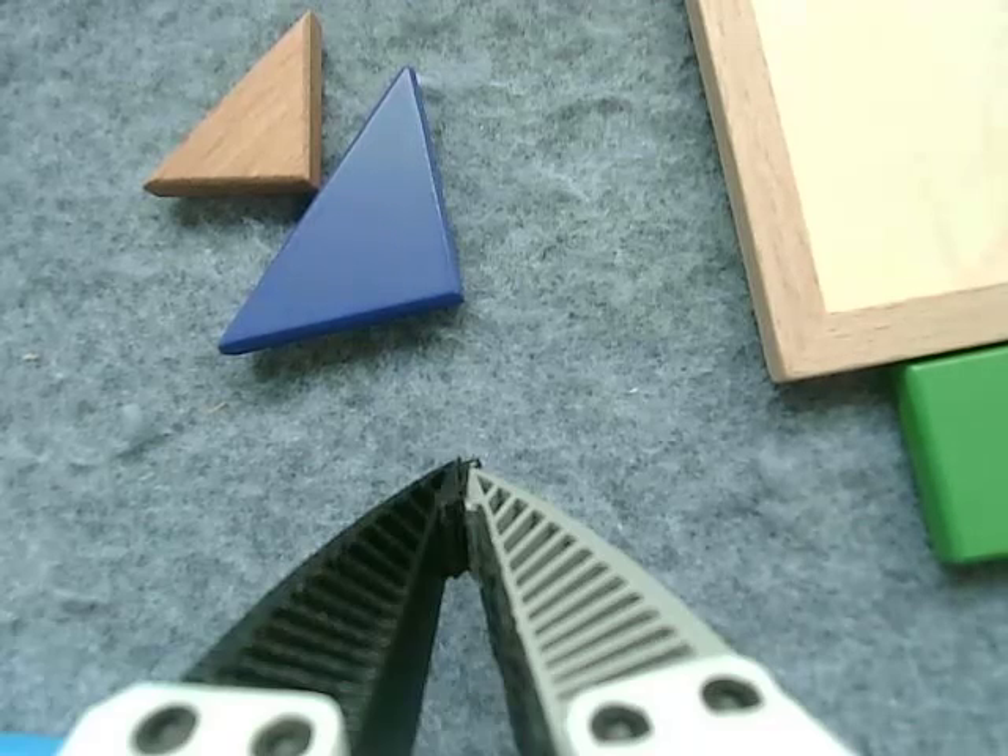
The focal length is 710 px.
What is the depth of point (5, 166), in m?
0.153
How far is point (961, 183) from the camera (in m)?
0.128
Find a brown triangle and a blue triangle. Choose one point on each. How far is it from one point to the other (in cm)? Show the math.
Brown triangle: pixel (257, 145), depth ≈ 13.7 cm
Blue triangle: pixel (369, 259), depth ≈ 13.3 cm
Offset in the image plane ≈ 3.1 cm
Depth offset = 13.7 - 13.3 = 0.4 cm
Total distance = √(offset in the image plane² + depth offset²) = √(3.1² + 0.4²) = 3.1 cm
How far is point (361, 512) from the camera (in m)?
0.140
